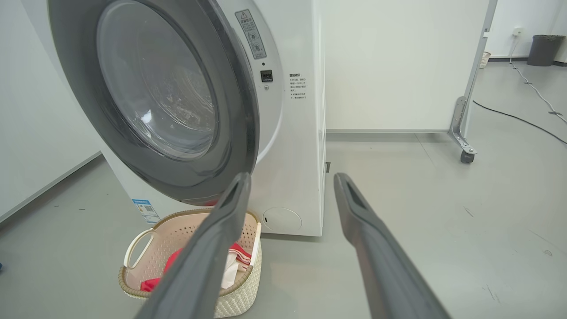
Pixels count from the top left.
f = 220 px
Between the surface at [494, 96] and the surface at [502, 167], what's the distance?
947 mm
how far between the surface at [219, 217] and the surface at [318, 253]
554 mm
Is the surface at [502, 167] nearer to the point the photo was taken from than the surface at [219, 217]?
no
